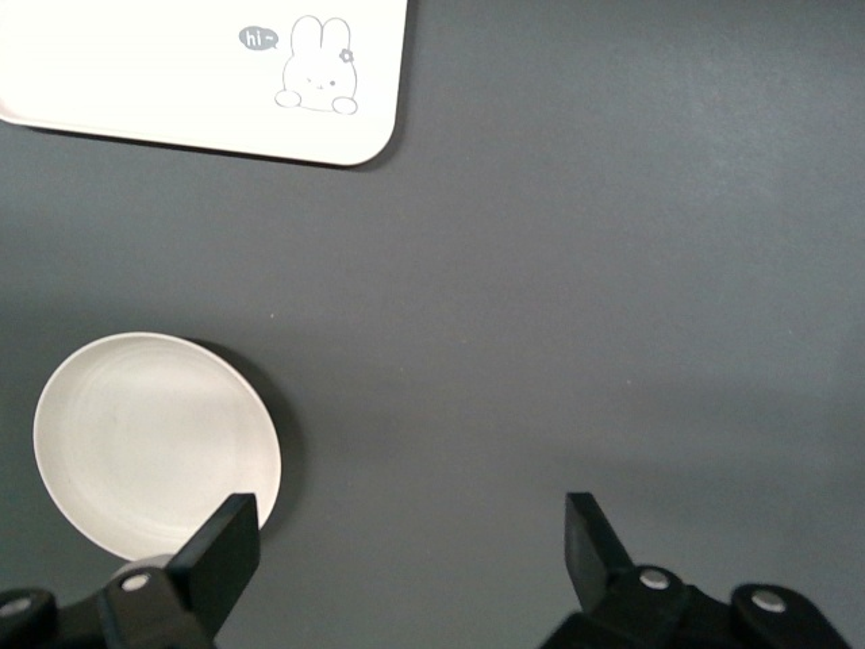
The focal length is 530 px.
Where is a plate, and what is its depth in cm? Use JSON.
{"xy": [152, 429], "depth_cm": 42.7}
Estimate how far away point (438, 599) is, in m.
0.456
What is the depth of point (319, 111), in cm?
37.5
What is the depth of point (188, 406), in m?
0.422
